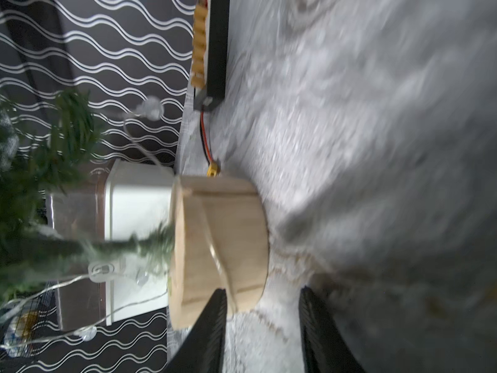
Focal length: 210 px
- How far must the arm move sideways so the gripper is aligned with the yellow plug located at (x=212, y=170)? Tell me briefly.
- Estimate: 59 mm left.
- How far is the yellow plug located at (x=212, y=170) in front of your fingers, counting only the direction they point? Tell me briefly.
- 140 mm from the fingertips.
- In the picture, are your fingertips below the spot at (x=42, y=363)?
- No.
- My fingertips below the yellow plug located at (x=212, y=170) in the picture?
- Yes.
